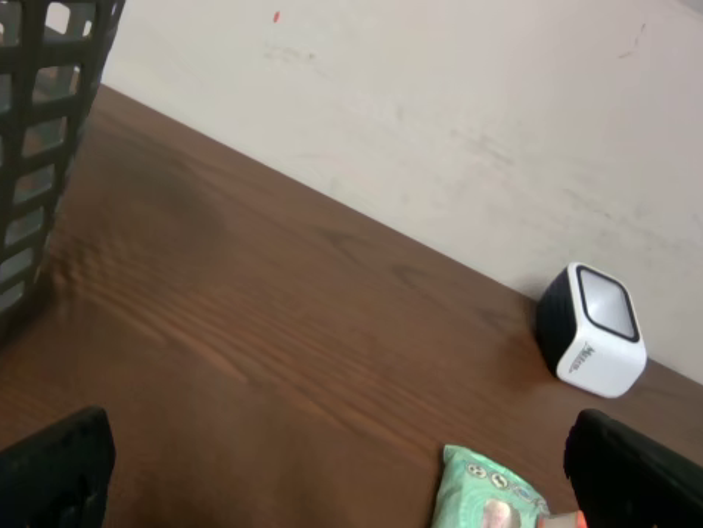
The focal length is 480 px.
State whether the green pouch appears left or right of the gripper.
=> right
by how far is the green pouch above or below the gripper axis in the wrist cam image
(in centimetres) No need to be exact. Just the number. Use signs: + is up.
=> -18
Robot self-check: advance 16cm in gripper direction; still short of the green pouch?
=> No
